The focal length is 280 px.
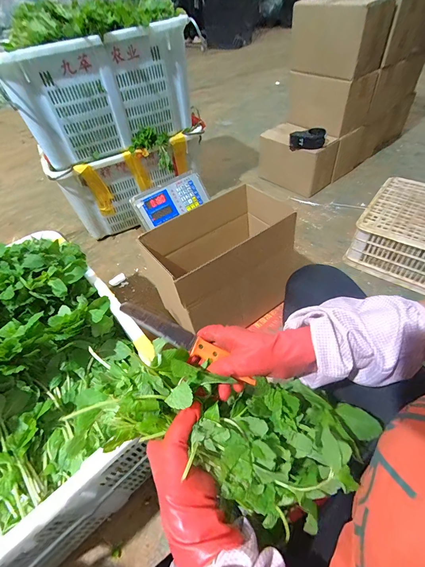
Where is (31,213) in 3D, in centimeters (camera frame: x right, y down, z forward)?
(-99.9, -38.6, 154.5)

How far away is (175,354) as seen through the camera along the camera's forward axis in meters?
0.35

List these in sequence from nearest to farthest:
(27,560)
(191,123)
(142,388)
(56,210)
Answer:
(142,388), (27,560), (191,123), (56,210)

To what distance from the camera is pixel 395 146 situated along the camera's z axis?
4.923 feet

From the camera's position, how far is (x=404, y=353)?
343 millimetres

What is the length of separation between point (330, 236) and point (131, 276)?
829 millimetres

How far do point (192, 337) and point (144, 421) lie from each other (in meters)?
0.12

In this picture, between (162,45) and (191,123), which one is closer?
(162,45)

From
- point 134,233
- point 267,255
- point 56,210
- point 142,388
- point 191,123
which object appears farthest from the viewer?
point 56,210

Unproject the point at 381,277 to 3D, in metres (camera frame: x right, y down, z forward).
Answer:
(0.591, -0.020, 0.975)

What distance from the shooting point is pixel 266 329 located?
808 millimetres

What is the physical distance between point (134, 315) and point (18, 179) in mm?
1834

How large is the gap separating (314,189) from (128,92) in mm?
884

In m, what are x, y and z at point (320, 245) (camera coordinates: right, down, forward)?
(0.440, -0.153, 1.134)

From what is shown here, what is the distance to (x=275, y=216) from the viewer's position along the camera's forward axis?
731 mm

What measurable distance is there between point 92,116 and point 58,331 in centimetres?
78.7

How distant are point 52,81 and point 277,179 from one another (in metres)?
0.95

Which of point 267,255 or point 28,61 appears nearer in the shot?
point 267,255

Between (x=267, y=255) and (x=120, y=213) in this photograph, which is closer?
(x=267, y=255)

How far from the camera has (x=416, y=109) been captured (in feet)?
5.79

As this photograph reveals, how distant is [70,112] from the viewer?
2.971ft

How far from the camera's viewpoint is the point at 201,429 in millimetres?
328

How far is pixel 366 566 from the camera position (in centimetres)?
20.2
